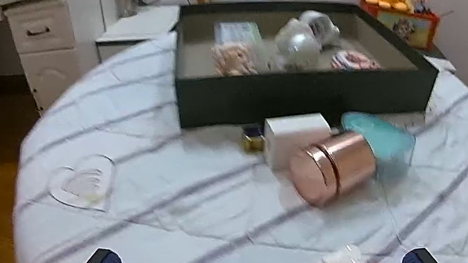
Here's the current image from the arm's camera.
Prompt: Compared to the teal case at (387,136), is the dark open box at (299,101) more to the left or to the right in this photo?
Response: Left.

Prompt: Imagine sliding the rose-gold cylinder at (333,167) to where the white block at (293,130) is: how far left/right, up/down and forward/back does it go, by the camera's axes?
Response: 0.02 m to the left, then 0.03 m up, then 0.03 m forward.

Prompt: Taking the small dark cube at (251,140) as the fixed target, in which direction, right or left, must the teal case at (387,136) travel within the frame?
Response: Left.

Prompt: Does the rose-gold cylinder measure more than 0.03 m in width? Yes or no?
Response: Yes.

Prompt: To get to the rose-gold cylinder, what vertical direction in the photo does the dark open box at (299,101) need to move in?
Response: Down.

